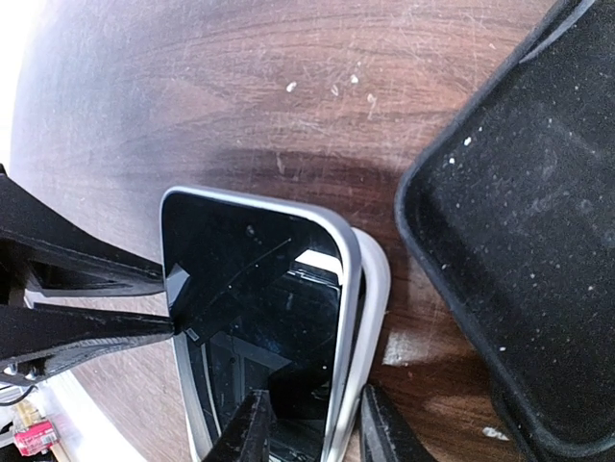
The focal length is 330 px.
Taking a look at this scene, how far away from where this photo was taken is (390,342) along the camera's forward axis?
89mm

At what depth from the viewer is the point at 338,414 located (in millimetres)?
82

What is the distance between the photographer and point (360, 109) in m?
0.09

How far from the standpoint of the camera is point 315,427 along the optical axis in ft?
0.28

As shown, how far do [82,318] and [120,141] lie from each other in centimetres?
11.2

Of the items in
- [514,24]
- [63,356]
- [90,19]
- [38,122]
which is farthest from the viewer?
[38,122]

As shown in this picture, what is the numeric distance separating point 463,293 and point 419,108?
4.7cm

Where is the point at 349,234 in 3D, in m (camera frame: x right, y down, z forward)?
(0.008, 0.001, 0.072)

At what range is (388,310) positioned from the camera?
8.8 centimetres

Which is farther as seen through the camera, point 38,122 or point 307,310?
point 38,122

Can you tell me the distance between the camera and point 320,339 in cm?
7.9

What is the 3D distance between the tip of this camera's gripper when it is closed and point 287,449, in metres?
0.02

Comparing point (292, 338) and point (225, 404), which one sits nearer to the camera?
point (292, 338)

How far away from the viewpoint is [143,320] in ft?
0.32

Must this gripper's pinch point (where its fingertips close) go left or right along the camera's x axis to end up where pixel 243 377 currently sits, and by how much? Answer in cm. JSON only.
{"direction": "left", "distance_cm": 2.4}

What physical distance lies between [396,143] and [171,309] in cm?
9.4

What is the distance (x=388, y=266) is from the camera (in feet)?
0.28

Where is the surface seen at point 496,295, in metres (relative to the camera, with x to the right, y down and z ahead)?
(0.040, 0.014, 0.062)

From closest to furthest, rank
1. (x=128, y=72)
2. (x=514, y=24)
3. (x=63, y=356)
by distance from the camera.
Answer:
(x=514, y=24), (x=63, y=356), (x=128, y=72)

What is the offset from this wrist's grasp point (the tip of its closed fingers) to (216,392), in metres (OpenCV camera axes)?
(-0.037, 0.007, 0.016)

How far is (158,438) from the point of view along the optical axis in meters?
0.18

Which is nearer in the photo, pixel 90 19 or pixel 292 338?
pixel 292 338

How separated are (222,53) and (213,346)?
107 mm

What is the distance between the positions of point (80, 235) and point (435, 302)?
112 millimetres

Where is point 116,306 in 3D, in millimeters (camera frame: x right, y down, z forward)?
(-123, 49, 176)

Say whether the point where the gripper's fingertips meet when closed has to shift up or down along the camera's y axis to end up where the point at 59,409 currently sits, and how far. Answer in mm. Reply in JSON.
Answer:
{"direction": "down", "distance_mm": 275}

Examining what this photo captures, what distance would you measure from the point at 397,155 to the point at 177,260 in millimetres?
76
